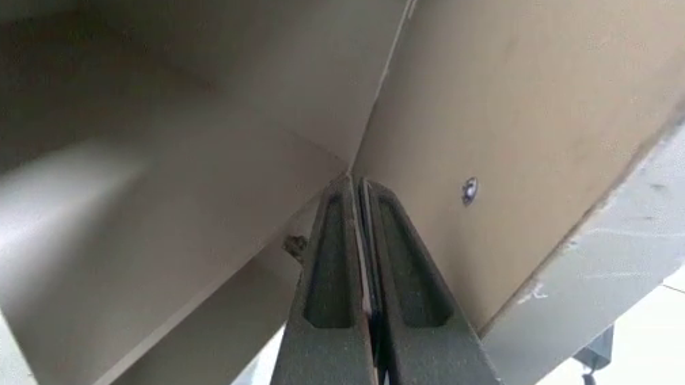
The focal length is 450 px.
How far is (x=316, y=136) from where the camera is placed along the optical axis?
0.55 metres

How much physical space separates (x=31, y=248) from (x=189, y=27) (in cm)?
33.9

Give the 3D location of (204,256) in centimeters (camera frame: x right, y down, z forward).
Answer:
(-11.9, 5.5, 37.6)

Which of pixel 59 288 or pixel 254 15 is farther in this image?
pixel 254 15

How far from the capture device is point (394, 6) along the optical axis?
0.43 metres

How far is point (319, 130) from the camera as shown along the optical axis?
545 mm

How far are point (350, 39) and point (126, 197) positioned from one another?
0.27 metres

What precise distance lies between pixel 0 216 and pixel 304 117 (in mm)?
323

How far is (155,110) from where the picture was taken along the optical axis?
513mm

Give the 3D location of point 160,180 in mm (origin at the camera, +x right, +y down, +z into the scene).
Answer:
(-178, -11, 430)

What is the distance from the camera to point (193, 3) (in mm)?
537

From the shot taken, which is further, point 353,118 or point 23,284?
point 353,118

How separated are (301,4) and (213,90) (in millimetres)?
178

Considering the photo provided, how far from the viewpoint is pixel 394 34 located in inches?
17.50

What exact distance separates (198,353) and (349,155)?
34.5 cm

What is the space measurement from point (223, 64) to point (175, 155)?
157 millimetres

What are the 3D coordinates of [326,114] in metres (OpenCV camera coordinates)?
(-0.020, -0.091, 0.529)

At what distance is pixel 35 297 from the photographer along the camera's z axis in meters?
0.30

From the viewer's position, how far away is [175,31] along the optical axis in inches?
22.44

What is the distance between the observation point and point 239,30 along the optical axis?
52.6 cm

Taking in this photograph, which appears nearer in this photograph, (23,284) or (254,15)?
(23,284)
